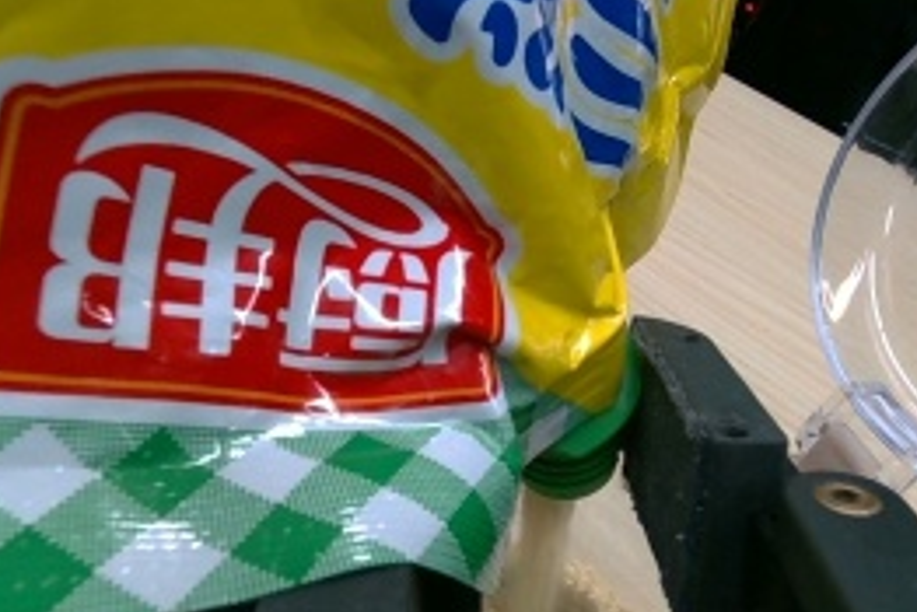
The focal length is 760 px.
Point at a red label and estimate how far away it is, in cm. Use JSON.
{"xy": [239, 253], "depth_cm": 6.6}
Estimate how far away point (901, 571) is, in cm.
6.4
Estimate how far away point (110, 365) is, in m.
0.062
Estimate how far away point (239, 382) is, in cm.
6.7
